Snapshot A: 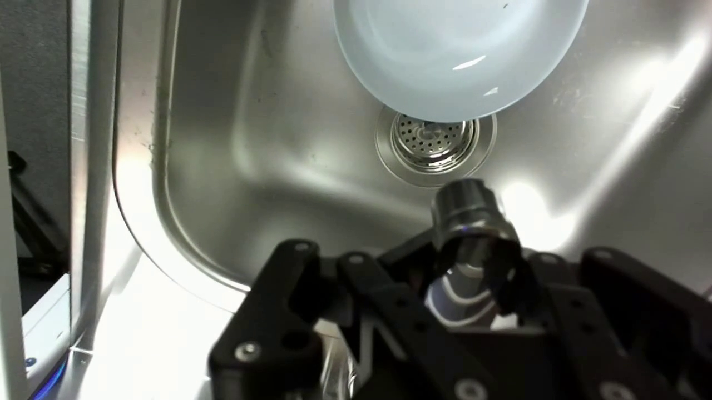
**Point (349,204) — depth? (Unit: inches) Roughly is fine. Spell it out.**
Eighteen inches

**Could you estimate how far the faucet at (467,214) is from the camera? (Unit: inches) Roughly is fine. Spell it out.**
Five inches

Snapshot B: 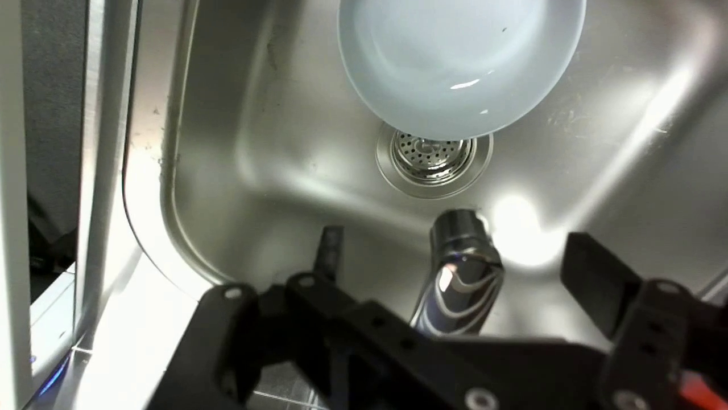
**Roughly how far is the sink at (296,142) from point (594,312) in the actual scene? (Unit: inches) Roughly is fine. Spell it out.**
Thirteen inches

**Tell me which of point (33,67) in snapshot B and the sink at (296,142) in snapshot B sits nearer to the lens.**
The sink at (296,142) in snapshot B

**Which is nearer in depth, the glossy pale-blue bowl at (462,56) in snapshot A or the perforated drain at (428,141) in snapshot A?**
The glossy pale-blue bowl

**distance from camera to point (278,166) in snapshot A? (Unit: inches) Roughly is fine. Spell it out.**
Sixteen inches

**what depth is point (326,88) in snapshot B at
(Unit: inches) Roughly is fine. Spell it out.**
Sixteen inches

